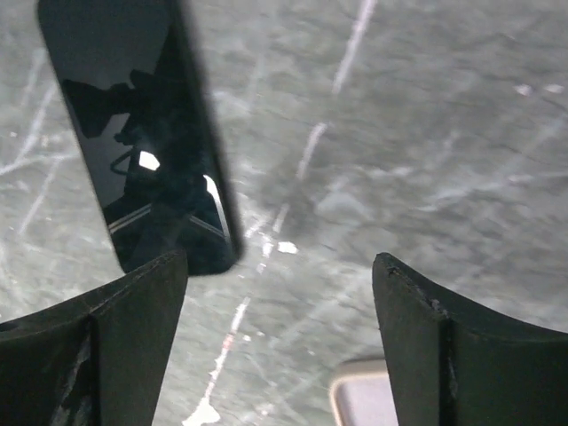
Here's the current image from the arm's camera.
How far is the point at (366, 264) from where the picture was taken, in m? Number only.
=> 0.185
Relative to the camera, is the point at (90, 333) farther off than the point at (547, 224)?
=> No.
Is the camera more than 0.22 m away from the point at (475, 235)?
=> No.
Find the distance between the point at (98, 274) and the camera. Answer in m. Number only.
=> 0.228
